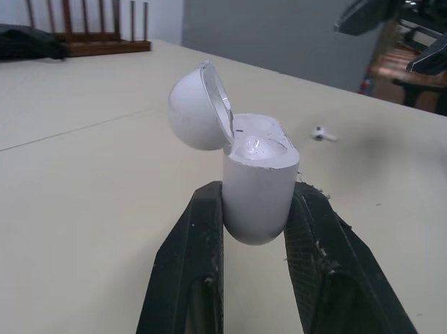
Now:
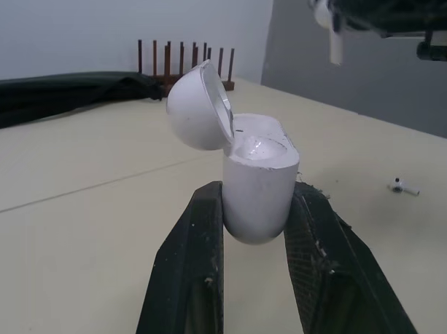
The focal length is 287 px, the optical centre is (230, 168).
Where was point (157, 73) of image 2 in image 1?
[57, 30]
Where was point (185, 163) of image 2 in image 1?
[97, 126]
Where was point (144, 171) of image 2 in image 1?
[45, 138]
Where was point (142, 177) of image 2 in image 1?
[43, 144]
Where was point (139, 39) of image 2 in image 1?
out of view
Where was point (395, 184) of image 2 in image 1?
[317, 133]
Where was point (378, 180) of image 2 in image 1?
[302, 130]
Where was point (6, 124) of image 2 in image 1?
out of view
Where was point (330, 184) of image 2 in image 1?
hidden
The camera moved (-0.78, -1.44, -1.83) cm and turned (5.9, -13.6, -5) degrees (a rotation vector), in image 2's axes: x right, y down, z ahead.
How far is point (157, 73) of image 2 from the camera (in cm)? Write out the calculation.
Same point in image 1: (57, 30)
Lens distortion: small
With the camera's turn undone = (57, 30) rotated by (-5.9, 13.6, 5) degrees = (154, 66)
Disparity in y = 66 - 73 = -7 px, too small to triangulate
Depth by eye ≈ 69.3 cm
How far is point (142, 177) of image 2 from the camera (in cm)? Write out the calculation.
Same point in image 1: (43, 144)
Lens distortion: small
With the camera's turn undone = (43, 144) rotated by (-5.9, 13.6, 5) degrees = (130, 163)
Disparity in y = 163 - 177 = -14 px
Pixels from centre = 163 - 168 = -5 px
Depth = (focal length × move down - pixels from centre × move ahead) / disparity = (287 × (-1.44) - (-5) × (-1.83)) / (-14) = (-413.28 - 9.15) / (-14) = -422.43 / (-14) = 30.2 cm
